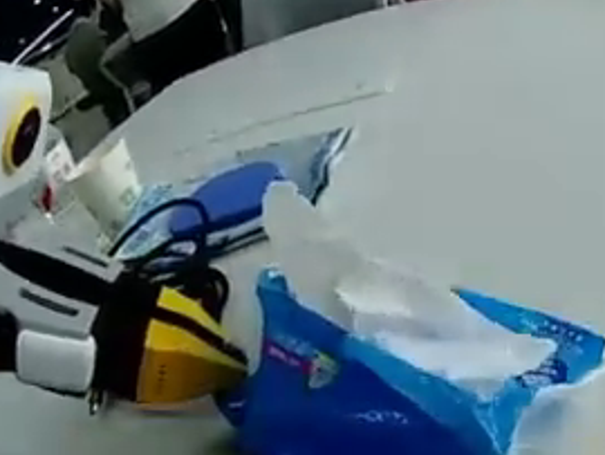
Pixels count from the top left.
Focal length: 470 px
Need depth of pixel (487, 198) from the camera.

I'd estimate 269mm.

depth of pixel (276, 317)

178mm.

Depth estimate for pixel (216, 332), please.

Its depth is about 211mm.

